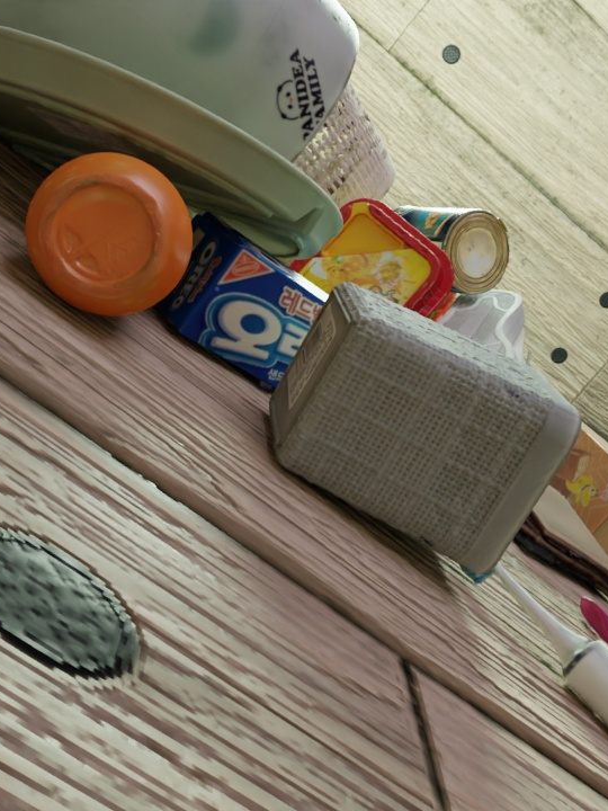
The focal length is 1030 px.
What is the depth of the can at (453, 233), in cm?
93.1
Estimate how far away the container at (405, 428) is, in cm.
48.6
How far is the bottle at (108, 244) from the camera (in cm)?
47.5
